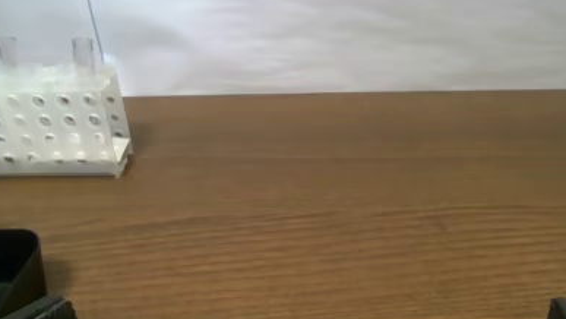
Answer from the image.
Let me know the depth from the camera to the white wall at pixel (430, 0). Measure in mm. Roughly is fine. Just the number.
575
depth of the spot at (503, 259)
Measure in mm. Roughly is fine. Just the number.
352
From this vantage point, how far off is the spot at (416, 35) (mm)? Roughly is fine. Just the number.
597
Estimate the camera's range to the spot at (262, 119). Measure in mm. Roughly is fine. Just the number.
570
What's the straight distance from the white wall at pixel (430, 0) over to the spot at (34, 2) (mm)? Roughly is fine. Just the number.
465
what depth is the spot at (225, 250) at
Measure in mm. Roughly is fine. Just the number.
372
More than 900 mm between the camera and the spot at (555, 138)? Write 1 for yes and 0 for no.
0
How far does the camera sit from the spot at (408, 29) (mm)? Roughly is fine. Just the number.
593
